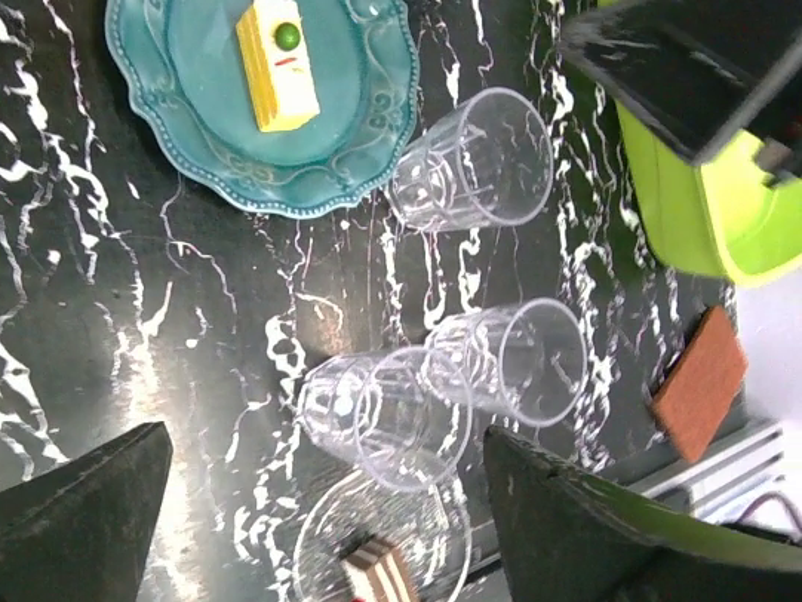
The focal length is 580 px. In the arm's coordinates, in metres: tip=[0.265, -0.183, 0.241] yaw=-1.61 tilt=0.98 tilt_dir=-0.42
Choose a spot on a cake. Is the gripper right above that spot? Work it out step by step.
Cake: at (270, 33)
Where the gripper would land: (145, 395)
Offset right in the picture ~ 0.054 m
Offset up in the picture ~ 0.206 m
Picture right, in the arm's axes = (cos(yaw), sin(yaw)) = (cos(-1.61), sin(-1.61)) = (-0.039, -0.999)
Picture up, in the arm's axes = (-sin(yaw), cos(yaw)) = (0.999, -0.039)
Move = offset right * picture right + offset up * picture up = 0.054 * (-0.039, -0.999) + 0.206 * (0.999, -0.039) = (0.204, -0.062) m
Target = tip + move = (0.265, -0.183) + (0.204, -0.062) = (0.469, -0.245) m
Length of the move = sqrt(0.204**2 + (-0.062)**2) = 0.213 m
Lined up (within 0.02 m)? 0.213 >= 0.02, so no
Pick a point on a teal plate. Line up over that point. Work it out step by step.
Teal plate: at (174, 48)
Where the gripper would land: (145, 395)
Offset right in the picture ~ 0.009 m
Offset up in the picture ~ 0.204 m
Picture right, in the arm's axes = (cos(yaw), sin(yaw)) = (cos(-1.61), sin(-1.61)) = (-0.039, -0.999)
Picture up, in the arm's axes = (-sin(yaw), cos(yaw)) = (0.999, -0.039)
Move = offset right * picture right + offset up * picture up = 0.009 * (-0.039, -0.999) + 0.204 * (0.999, -0.039) = (0.203, -0.017) m
Target = tip + move = (0.265, -0.183) + (0.203, -0.017) = (0.468, -0.200) m
Length of the move = sqrt(0.203**2 + (-0.017)**2) = 0.204 m
Lined up already (within 0.02 m)? 0.204 >= 0.02, so no
